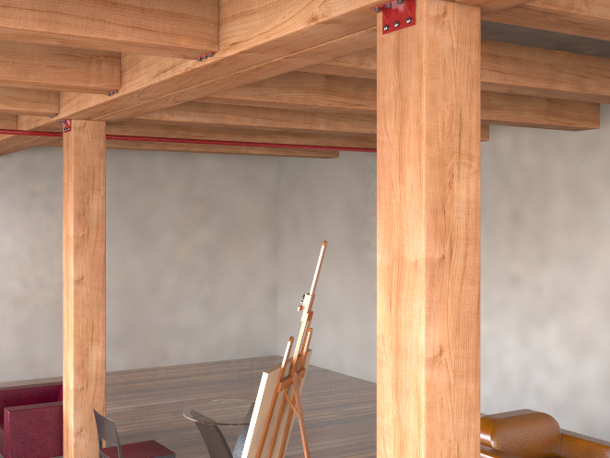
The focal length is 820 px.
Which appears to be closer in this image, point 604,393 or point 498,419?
point 498,419

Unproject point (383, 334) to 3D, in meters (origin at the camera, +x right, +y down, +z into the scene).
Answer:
(0.31, 0.43, 3.30)

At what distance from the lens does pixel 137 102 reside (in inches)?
230

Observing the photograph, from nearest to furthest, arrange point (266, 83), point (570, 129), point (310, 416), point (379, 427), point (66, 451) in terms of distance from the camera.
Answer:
point (379, 427), point (266, 83), point (66, 451), point (570, 129), point (310, 416)

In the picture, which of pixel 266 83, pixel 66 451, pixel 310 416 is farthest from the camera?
pixel 310 416

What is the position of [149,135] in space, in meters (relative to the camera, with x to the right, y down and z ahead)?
(-1.67, -1.00, 8.71)

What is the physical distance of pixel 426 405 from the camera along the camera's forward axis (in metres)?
3.11

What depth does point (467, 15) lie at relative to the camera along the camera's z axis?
10.5 feet

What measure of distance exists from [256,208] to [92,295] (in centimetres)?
639

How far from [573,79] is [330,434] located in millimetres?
4501

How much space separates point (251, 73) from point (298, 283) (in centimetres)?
833

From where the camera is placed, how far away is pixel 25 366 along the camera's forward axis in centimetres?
1115

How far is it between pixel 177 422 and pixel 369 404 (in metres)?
2.40

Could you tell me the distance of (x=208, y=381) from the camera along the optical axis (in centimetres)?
1121

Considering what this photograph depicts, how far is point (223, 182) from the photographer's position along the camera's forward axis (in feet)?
42.0

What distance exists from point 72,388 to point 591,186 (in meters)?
5.32

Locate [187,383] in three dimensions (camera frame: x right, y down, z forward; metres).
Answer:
(-1.59, 2.10, 11.01)

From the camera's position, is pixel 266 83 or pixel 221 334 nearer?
pixel 266 83

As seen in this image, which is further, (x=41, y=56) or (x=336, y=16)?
(x=41, y=56)

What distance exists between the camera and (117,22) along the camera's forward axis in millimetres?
3942

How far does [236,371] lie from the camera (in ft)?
39.0

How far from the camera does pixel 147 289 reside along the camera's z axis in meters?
12.1

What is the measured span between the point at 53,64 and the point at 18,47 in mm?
240
